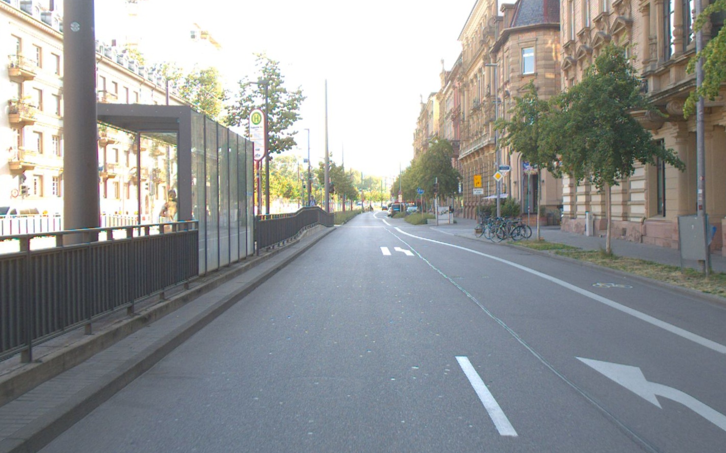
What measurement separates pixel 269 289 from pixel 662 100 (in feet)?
48.8

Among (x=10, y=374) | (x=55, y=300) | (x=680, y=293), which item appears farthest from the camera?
(x=680, y=293)

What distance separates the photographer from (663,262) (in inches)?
828

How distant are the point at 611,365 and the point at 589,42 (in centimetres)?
3165

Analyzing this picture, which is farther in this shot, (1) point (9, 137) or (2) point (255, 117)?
(1) point (9, 137)

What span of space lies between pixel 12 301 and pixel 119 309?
8.46 ft

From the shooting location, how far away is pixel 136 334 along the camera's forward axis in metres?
9.08

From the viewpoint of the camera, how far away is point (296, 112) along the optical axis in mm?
26125

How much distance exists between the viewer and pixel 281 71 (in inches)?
1019

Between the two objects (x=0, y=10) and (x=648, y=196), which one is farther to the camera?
(x=0, y=10)

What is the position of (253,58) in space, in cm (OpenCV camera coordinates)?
(-343, -506, 2590)

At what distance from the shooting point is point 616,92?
23.5m

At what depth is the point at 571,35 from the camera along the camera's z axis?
137 ft

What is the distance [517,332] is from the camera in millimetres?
10351

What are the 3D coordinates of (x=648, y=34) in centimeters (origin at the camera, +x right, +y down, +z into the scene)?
(1019, -655, 2906)

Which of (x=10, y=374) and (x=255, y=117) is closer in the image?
(x=10, y=374)

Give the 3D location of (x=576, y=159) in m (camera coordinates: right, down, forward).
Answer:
(5.80, -1.75, 22.32)

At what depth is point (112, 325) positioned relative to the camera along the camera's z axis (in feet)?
28.4

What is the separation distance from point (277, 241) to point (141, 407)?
17.9 m

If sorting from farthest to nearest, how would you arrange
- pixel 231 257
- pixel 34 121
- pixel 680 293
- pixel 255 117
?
pixel 34 121 → pixel 255 117 → pixel 231 257 → pixel 680 293

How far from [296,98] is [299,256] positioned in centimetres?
490

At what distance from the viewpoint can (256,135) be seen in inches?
900

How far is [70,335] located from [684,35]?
2006cm
